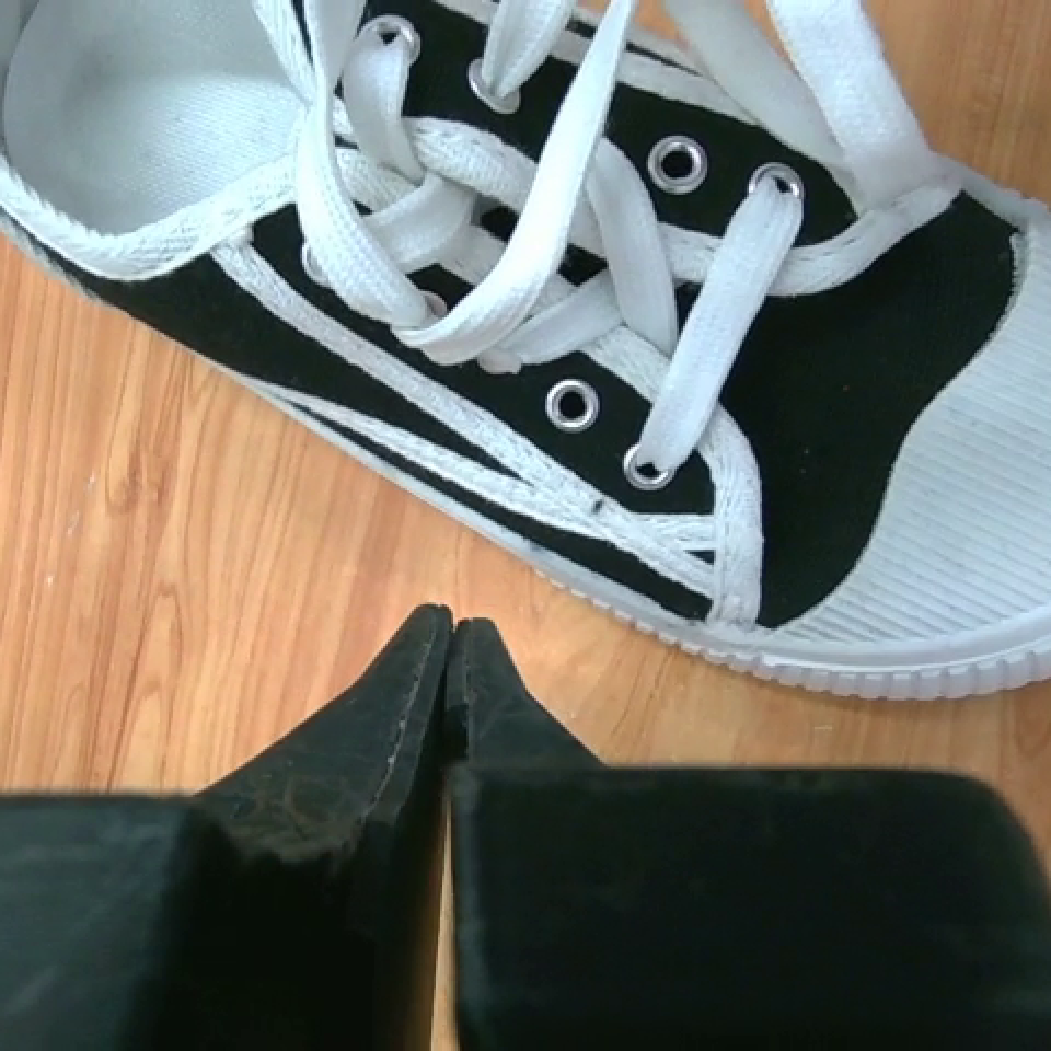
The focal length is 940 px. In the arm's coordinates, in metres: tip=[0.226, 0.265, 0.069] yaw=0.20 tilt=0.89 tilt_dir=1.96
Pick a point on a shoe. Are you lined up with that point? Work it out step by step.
Shoe: pixel (598, 263)
Going straight down, the gripper lands at: (525, 599)
Error right in the image ≈ 0.024 m
Error up in the image ≈ 0.057 m
Image right, in the arm's axes = (cos(yaw), sin(yaw)) = (cos(0.20), sin(0.20)) = (0.980, 0.199)
Image up, in the arm's axes = (-sin(yaw), cos(yaw)) = (-0.199, 0.980)
Move = error right * image right + error up * image up = 0.024 * (0.980, 0.199) + 0.057 * (-0.199, 0.980) = (0.012, 0.061) m
Target = tip + move = (0.226, 0.265) + (0.012, 0.061) = (0.238, 0.326) m
Length of the move = sqrt(0.012^2 + 0.061^2) = 0.062 m
Lined up (within 0.02 m)? 0.062 >= 0.02, so no
